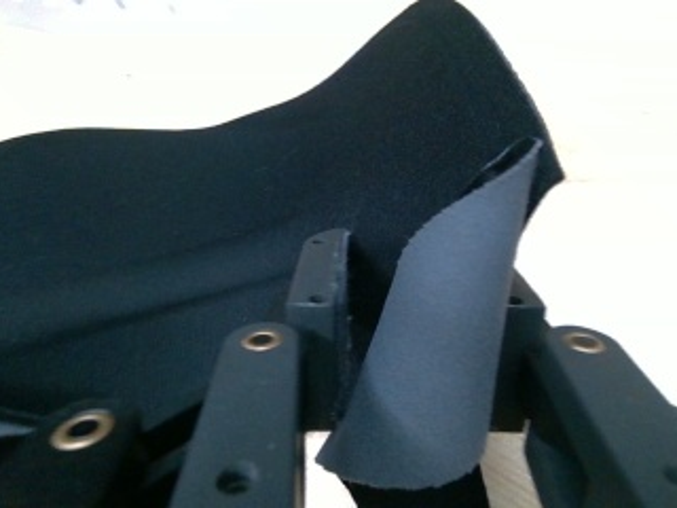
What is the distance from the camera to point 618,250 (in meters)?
0.121

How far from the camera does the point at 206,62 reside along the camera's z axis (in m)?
0.228

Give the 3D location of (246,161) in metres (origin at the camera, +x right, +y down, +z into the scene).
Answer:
(-0.035, -0.035, 0.178)

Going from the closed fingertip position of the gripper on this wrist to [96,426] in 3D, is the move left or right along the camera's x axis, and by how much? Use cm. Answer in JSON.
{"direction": "left", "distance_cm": 4.4}

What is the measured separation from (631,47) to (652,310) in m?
0.096

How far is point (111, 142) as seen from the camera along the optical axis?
0.662 feet

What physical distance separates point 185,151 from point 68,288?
0.068m

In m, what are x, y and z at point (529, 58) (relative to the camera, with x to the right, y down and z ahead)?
(0.070, -0.071, 0.164)

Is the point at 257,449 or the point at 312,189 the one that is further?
the point at 312,189

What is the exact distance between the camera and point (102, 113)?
0.237m

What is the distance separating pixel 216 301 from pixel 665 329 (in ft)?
0.397

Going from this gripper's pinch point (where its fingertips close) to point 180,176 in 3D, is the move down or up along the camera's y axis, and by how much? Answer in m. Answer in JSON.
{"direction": "up", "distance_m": 0.037}

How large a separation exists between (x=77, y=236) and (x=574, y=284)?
0.568 feet

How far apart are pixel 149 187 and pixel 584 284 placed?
0.518ft

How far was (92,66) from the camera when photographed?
0.264 m

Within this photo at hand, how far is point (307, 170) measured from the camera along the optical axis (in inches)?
6.57

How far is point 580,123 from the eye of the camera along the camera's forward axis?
144 millimetres

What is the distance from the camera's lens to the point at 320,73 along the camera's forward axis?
0.639 feet

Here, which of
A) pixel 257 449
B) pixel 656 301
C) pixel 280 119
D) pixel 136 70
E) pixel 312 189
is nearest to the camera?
pixel 257 449

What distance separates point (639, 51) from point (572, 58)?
0.021 metres

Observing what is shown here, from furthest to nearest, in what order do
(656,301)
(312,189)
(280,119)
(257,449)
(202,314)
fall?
(280,119) → (312,189) → (202,314) → (656,301) → (257,449)

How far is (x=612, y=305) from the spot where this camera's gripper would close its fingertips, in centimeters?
5.8

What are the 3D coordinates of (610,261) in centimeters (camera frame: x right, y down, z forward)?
(7.4, 0.2, 12.1)

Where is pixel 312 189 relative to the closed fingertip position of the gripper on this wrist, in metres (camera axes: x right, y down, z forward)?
(-0.023, -0.029, 0.050)

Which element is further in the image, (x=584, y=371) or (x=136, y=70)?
(x=136, y=70)

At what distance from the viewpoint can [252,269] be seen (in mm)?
144

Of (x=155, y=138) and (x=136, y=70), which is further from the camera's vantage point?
(x=136, y=70)
